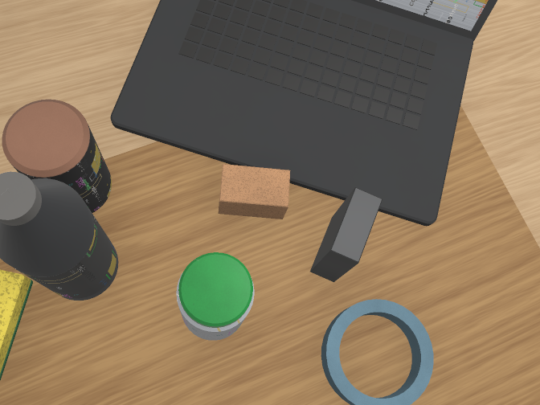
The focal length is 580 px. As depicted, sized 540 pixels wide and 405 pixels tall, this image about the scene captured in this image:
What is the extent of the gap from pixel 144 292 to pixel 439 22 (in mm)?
432

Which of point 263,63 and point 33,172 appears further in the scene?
point 263,63

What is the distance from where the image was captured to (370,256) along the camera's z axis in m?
0.573

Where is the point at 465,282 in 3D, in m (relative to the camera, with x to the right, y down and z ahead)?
(0.196, 0.080, 0.576)

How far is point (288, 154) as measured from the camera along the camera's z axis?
0.583 meters

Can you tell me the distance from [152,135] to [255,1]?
193mm

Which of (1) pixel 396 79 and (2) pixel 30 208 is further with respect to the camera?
(1) pixel 396 79

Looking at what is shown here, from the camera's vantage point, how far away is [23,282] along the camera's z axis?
505 mm

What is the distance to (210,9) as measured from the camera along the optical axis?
62.3cm

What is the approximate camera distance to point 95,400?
1.663 ft

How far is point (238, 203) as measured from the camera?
0.533 meters

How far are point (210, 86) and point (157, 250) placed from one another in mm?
178

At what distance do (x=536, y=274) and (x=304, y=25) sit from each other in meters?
0.358

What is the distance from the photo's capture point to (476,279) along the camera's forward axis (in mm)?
578

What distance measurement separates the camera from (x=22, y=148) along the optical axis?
44.2cm

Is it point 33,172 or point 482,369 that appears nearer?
point 33,172

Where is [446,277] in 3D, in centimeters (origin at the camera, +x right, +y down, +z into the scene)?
(17.6, 7.5, 57.5)
